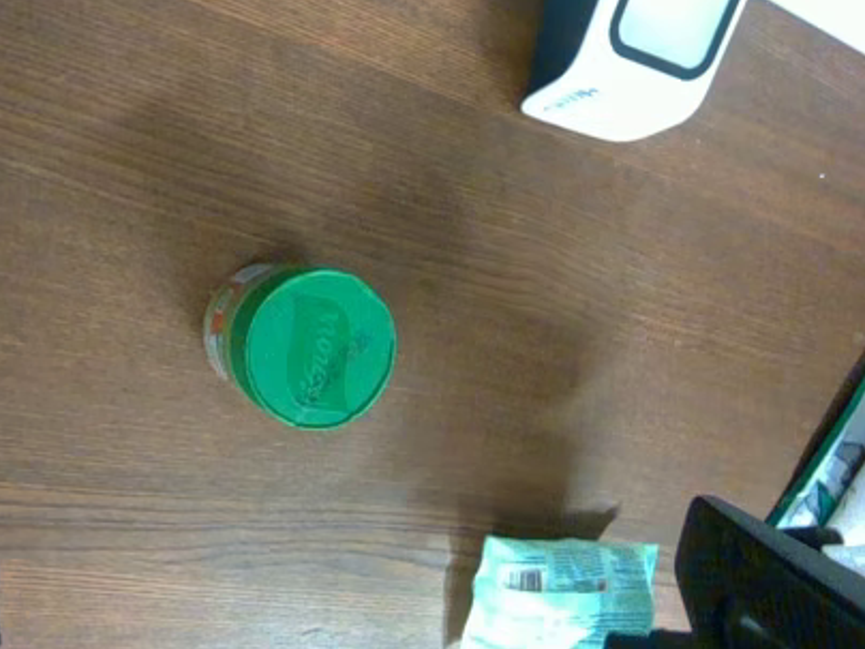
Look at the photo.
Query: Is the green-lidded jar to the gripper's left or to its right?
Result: Left.
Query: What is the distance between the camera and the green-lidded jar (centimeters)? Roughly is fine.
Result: 28 cm.
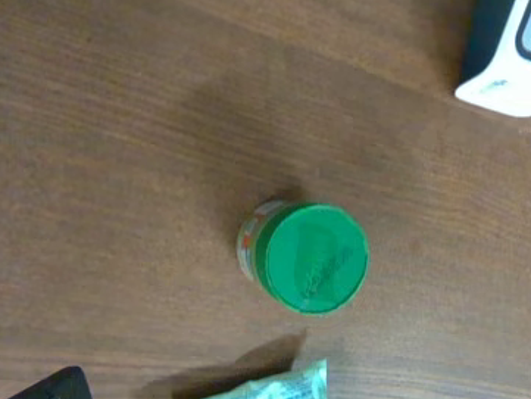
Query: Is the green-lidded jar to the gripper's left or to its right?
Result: Left.
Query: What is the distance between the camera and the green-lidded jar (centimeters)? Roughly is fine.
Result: 28 cm.
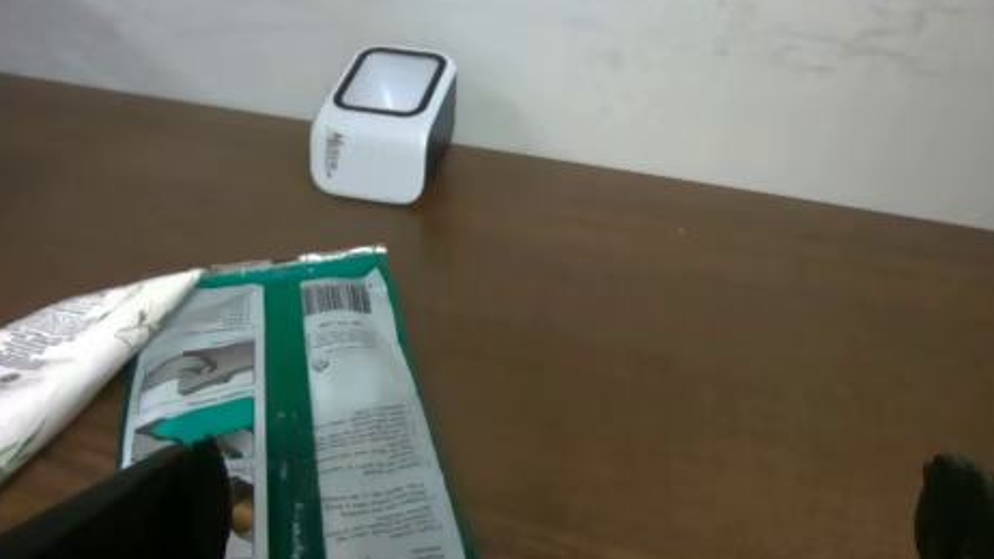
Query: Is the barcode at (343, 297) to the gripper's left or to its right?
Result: Left.
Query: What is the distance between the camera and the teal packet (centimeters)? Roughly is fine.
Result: 34 cm.
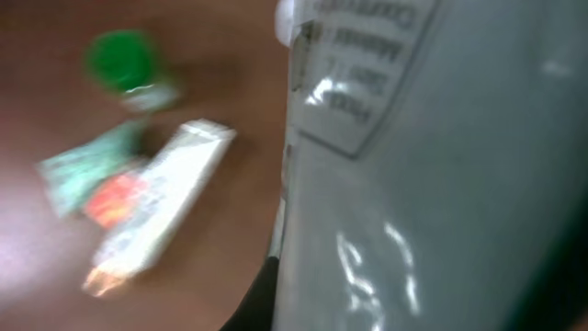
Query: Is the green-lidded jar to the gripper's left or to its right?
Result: Left.
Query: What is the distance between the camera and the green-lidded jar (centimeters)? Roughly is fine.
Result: 33 cm.
